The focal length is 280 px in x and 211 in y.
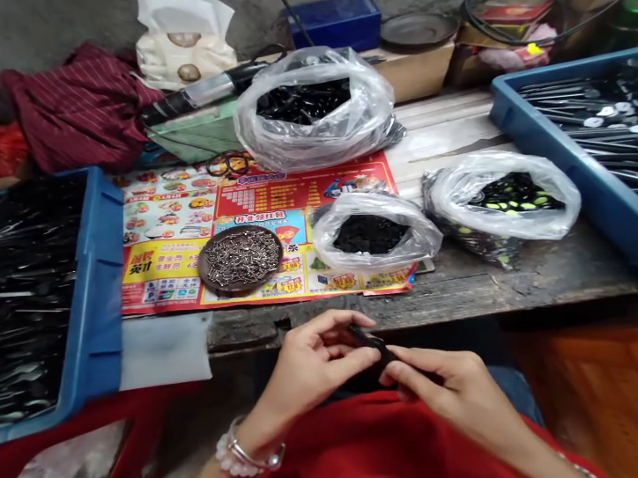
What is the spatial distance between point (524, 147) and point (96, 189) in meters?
0.635

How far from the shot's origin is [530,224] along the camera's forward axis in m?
0.298

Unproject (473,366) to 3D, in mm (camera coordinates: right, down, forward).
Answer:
(123, 134, 232)

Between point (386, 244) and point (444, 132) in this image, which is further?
point (444, 132)

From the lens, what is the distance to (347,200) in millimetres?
340

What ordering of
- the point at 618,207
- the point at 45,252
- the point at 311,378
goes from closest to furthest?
the point at 311,378 < the point at 618,207 < the point at 45,252

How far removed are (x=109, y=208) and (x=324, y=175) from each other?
13.44 inches

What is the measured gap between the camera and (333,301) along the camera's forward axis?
1.087 feet

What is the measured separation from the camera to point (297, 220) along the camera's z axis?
0.410m

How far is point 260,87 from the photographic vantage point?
1.124 ft

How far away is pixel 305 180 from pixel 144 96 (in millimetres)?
286

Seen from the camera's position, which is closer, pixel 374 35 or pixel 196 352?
pixel 196 352

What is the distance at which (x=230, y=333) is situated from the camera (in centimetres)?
33.4

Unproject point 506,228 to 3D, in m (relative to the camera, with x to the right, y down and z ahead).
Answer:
(0.198, -0.016, 0.290)

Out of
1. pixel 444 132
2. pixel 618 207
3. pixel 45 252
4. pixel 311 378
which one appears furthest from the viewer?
pixel 444 132

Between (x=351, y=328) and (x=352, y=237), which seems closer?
(x=351, y=328)

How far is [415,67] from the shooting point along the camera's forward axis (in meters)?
0.412

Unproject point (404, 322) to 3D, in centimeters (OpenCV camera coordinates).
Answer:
(9.6, 12.3, 32.6)

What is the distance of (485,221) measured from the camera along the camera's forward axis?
29.3cm

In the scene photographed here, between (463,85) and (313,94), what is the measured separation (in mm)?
327

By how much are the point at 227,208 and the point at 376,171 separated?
0.823ft

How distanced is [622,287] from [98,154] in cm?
71.8

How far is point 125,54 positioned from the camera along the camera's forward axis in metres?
0.432
